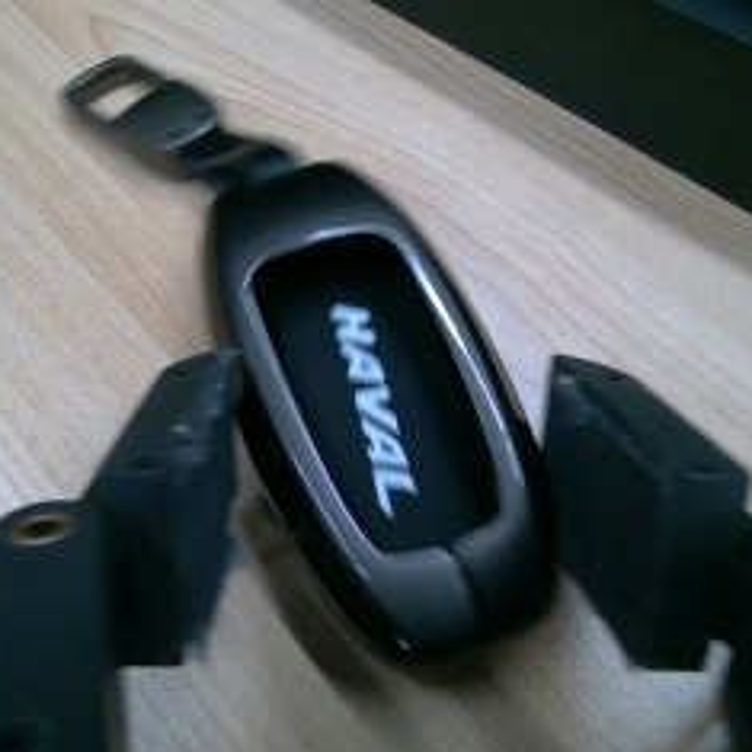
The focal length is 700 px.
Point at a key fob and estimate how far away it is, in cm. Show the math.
Position in the image: (392, 443)
Opposite edges: (251, 374), (446, 277)
Size in the image = √((446 - 251)² + (374 - 277)²) = 218 px
Real size ≈ 3.0 cm
Distance = focal length · real size / size in the image = 700 · 3.0 / 218 = 9.6 cm
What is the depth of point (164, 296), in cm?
13.3
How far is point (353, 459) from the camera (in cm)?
10.2
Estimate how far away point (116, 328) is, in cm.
12.9
